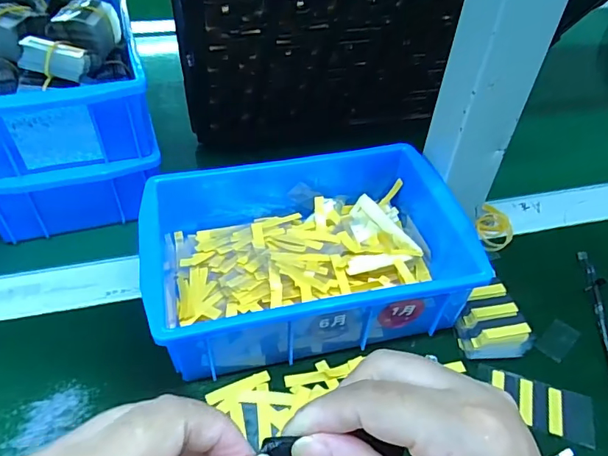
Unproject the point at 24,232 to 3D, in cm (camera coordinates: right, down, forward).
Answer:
(-21.2, 0.4, 36.6)

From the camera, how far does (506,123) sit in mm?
313

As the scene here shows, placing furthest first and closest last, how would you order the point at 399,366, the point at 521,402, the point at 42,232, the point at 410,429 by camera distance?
1. the point at 42,232
2. the point at 521,402
3. the point at 399,366
4. the point at 410,429

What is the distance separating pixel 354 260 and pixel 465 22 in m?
0.16

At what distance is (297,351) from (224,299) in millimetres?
58

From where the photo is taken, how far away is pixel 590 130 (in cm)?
163.5

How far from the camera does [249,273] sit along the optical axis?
319 millimetres

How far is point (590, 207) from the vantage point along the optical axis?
1.400 feet

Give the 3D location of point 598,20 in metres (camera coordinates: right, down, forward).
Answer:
(0.822, -0.579, 1.349)

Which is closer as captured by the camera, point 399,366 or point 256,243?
point 399,366

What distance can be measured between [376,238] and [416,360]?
6.86 inches

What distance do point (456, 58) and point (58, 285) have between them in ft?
1.03

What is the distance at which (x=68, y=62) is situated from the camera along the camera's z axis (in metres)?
0.33

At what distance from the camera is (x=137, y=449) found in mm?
144

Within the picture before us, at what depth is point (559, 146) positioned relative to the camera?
1.74 metres

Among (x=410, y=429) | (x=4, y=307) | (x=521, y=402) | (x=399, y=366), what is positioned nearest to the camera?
(x=410, y=429)

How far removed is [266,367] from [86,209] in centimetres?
18.9

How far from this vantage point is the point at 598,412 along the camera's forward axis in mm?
291

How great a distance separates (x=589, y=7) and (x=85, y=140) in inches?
14.30

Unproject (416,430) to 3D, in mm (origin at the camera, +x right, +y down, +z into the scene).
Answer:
(37, 66, 158)

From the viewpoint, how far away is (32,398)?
0.932 ft

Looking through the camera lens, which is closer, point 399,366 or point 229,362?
point 399,366
